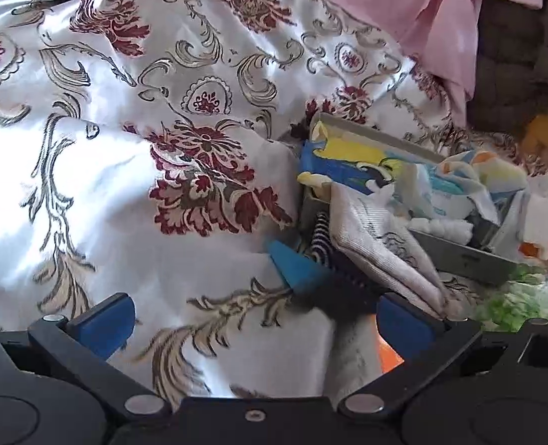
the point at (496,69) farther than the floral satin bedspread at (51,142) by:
532 millimeters
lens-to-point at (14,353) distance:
75 millimeters
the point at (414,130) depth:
594 millimeters
